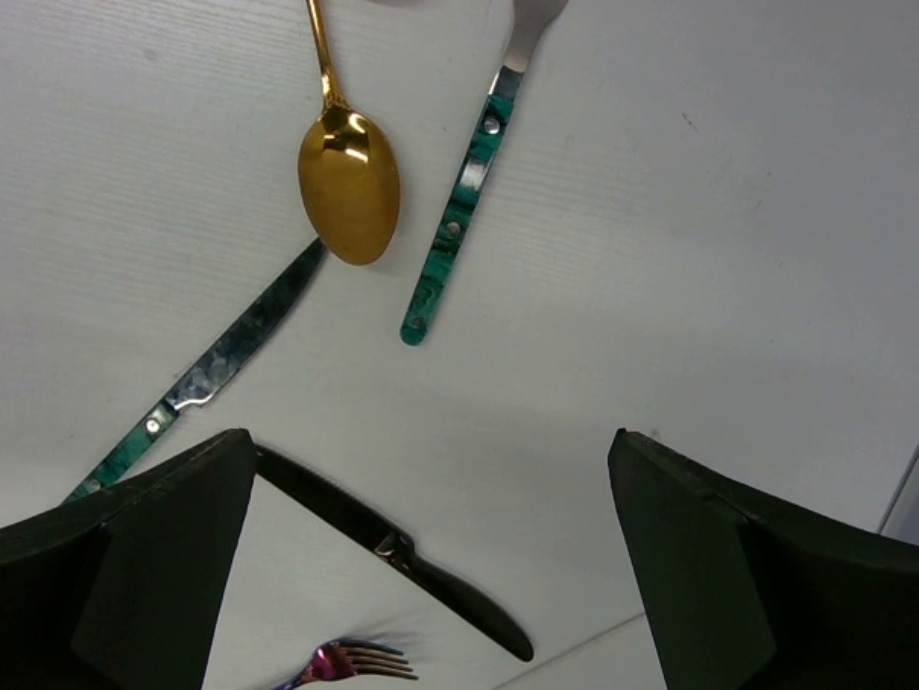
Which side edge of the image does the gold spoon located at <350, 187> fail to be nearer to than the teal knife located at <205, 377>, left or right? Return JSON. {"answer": "left"}
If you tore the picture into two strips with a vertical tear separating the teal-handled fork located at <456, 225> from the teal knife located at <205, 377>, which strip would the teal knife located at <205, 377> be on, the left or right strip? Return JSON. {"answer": "left"}
